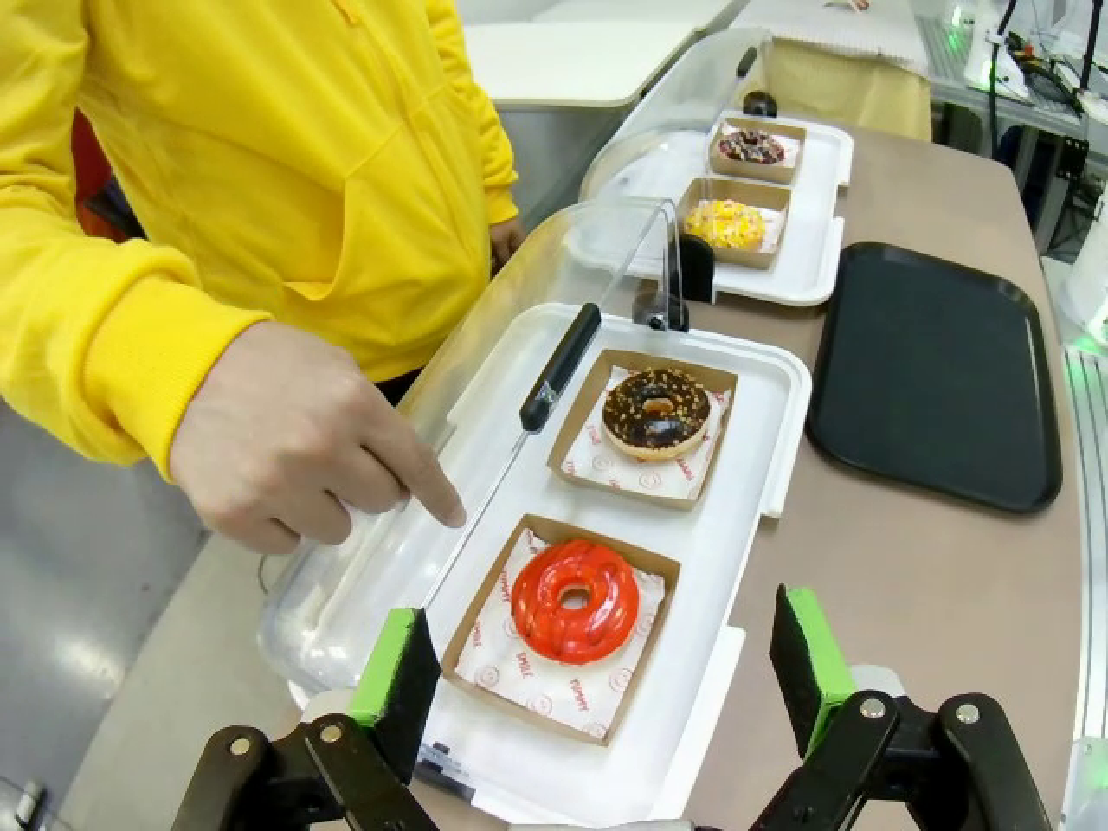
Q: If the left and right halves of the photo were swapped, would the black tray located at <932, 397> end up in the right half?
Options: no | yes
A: no
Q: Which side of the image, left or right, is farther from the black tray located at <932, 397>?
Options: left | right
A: left
